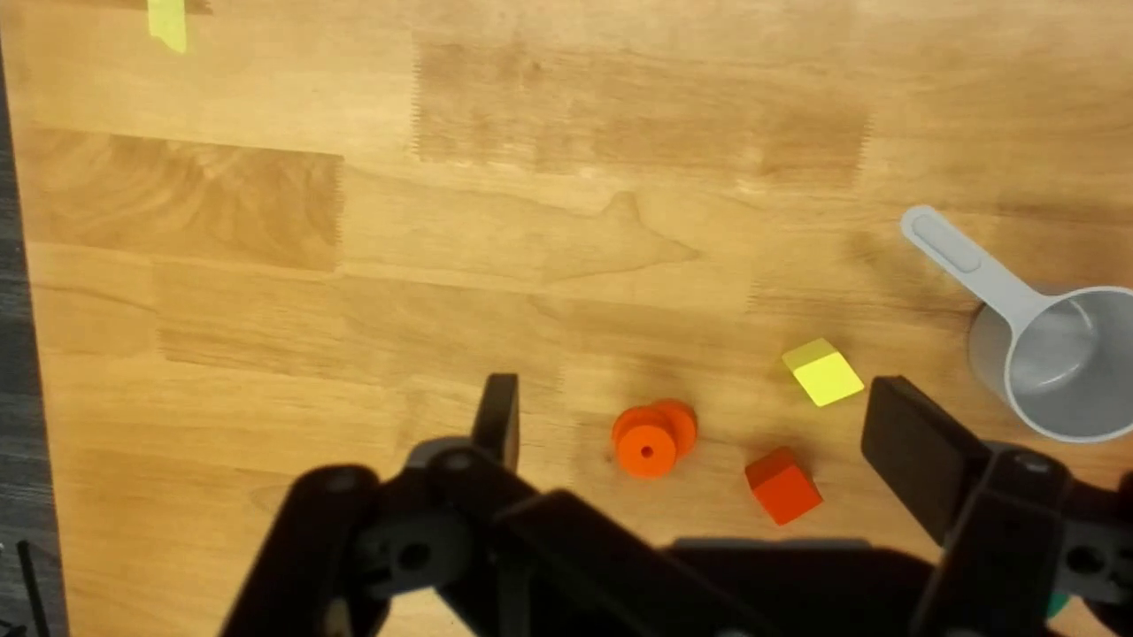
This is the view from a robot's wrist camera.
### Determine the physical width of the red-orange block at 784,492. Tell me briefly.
Approximately 0.032 m.

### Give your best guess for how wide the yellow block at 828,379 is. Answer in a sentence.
That'd be about 0.029 m.

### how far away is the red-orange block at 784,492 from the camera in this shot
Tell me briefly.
Depth: 0.403 m.

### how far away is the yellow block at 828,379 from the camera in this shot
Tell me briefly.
Around 0.380 m.

